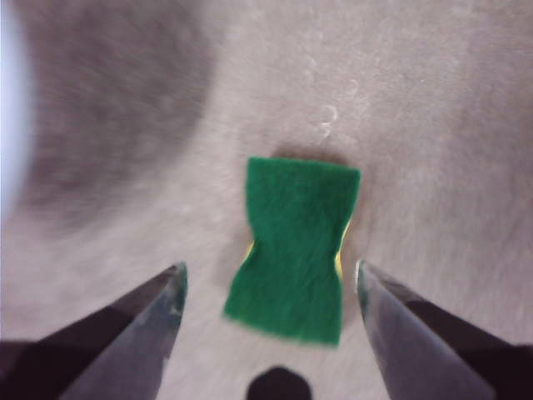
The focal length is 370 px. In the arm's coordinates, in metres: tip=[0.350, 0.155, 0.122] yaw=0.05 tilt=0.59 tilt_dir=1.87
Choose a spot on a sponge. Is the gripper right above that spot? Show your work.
Sponge: pixel (286, 293)
Where the gripper would land: (294, 273)
Gap right in the picture ≈ -0.006 m
Gap up in the picture ≈ -0.012 m
Picture right, in the arm's axes = (cos(yaw), sin(yaw)) = (cos(0.05), sin(0.05)) = (0.999, 0.050)
Picture up, in the arm's axes = (-sin(yaw), cos(yaw)) = (-0.050, 0.999)
Move = gap right × picture right + gap up × picture up = -0.006 × (0.999, 0.050) + (-0.012) × (-0.050, 0.999) = (-0.005, -0.012) m
Target = tip + move = (0.350, 0.155) + (-0.005, -0.012) = (0.345, 0.143) m
Distance to move = √((-0.005)² + (-0.012)²) = 0.013 m
Lined up (within 0.02 m)? 0.013 < 0.02, so yes
